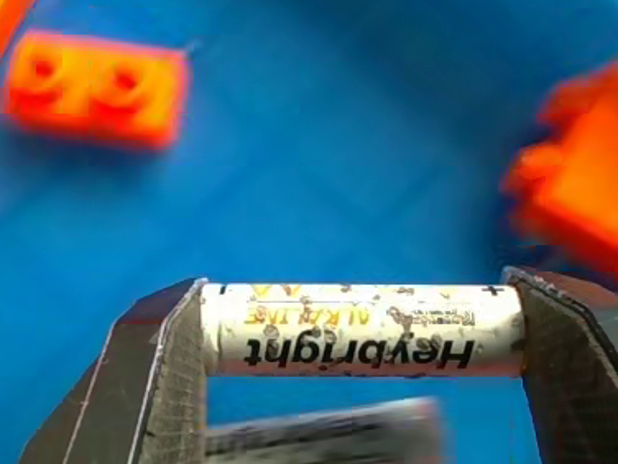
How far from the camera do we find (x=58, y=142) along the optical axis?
0.131 m

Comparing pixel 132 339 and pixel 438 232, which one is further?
pixel 438 232

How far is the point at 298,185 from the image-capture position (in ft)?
0.433

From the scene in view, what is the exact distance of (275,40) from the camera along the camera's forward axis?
0.138 m

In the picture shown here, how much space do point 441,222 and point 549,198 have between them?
23mm

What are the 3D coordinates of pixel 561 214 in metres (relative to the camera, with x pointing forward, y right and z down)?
(0.116, 0.045, -0.003)

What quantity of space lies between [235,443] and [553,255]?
71 millimetres

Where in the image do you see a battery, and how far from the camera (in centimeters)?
(362, 328), 9.7 centimeters

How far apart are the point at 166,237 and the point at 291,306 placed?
40 millimetres

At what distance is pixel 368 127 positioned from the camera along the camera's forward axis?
13.5cm

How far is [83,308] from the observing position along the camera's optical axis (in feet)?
0.407

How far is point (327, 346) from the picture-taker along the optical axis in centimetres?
9.8

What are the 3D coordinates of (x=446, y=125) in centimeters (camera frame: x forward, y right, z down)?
(13.6, 2.8, -2.2)

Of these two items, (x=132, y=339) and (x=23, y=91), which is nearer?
(x=132, y=339)

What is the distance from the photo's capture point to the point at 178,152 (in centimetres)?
13.2

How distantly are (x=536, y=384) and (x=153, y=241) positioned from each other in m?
0.075

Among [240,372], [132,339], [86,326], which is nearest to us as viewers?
[132,339]

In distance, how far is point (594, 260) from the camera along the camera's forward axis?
0.407 ft
